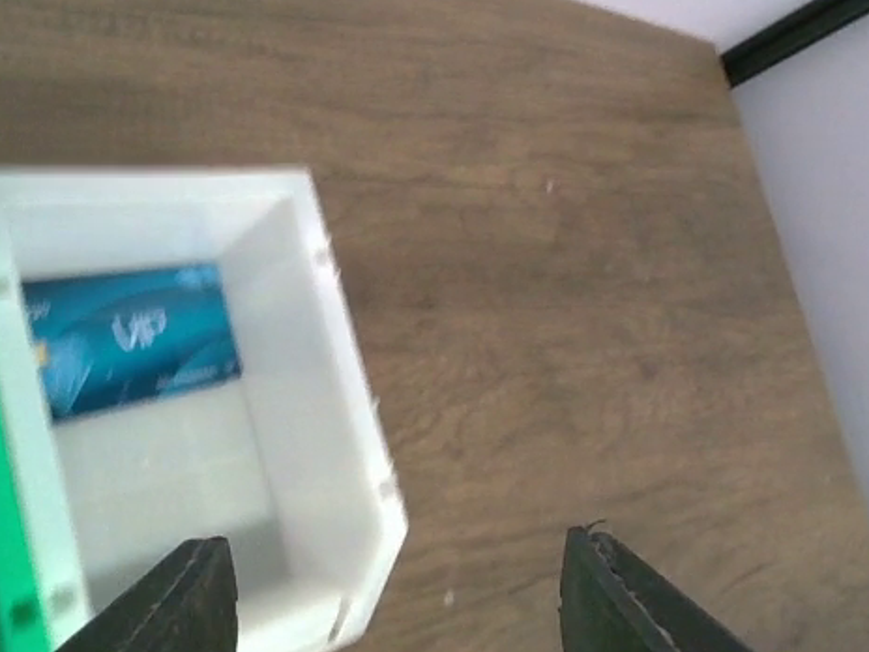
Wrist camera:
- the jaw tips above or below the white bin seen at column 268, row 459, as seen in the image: Below.
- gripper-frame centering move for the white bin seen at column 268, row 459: 2 inches to the left; 5 inches down.
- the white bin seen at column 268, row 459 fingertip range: 9 inches.
